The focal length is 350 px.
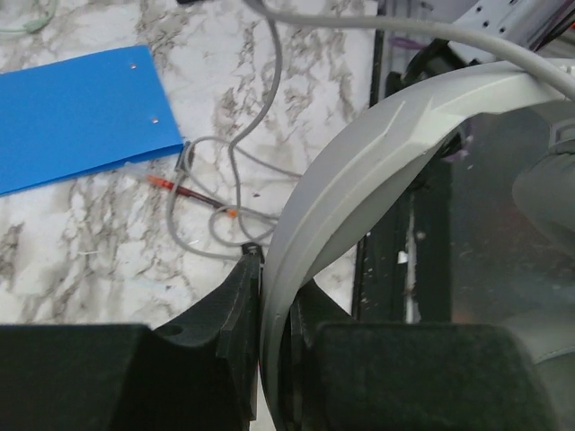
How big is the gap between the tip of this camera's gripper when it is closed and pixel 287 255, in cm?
5.2

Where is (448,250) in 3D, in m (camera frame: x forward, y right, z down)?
(0.483, 0.218, 0.043)

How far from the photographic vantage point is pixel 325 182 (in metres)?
0.096

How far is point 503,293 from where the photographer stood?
1.569ft

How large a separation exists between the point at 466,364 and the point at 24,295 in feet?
1.411

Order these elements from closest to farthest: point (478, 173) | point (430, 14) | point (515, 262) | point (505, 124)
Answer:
point (515, 262) → point (478, 173) → point (505, 124) → point (430, 14)

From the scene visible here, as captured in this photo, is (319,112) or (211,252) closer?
(211,252)

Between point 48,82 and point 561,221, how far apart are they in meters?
0.529

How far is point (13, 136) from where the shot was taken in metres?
0.401

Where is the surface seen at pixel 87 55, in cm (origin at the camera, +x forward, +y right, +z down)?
(44.9, -26.2, -21.2)

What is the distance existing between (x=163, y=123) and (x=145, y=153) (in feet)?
0.148

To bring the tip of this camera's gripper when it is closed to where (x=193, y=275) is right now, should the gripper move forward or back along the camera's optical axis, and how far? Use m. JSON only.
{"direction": "forward", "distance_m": 0.246}

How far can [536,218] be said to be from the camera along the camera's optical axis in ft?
0.433

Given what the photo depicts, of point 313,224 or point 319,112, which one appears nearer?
point 313,224

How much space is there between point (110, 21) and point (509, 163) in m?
0.651

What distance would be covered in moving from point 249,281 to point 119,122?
1.302 ft

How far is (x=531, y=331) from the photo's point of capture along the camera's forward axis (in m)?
0.168

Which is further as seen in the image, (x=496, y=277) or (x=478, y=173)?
(x=478, y=173)

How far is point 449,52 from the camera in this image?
40.4 centimetres

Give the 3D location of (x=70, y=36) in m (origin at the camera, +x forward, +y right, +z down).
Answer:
(0.474, -0.300, -0.250)

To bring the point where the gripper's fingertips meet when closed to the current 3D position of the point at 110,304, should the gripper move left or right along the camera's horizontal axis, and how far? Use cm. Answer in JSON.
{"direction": "left", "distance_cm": 18.1}

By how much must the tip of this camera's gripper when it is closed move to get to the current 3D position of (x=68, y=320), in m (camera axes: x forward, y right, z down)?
(0.202, -0.217, 0.082)

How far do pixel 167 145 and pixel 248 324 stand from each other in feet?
1.232

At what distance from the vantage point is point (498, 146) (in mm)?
579

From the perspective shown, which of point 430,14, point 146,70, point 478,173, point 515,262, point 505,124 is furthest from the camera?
point 430,14

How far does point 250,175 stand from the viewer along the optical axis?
0.459 m

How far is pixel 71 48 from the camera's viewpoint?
1.531ft
